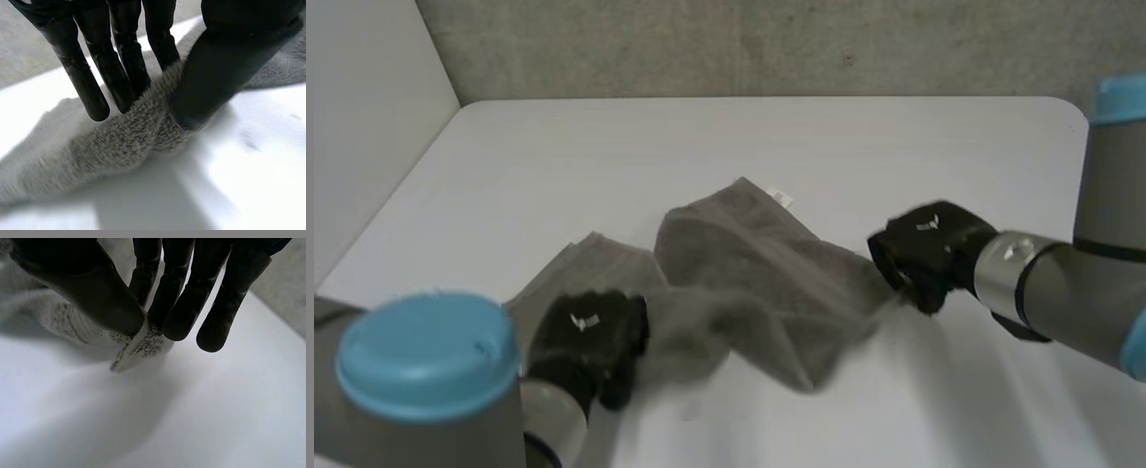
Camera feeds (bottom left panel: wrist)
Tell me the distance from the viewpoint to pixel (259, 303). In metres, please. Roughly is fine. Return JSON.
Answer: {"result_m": 0.55}
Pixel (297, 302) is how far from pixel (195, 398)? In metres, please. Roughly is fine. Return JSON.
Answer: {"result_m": 0.48}
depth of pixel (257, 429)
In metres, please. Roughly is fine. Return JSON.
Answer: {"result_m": 0.25}
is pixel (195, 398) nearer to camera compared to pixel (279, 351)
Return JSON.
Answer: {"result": true}
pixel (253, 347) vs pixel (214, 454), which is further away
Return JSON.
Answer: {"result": "pixel (253, 347)"}
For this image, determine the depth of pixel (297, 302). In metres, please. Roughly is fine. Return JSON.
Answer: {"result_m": 0.52}
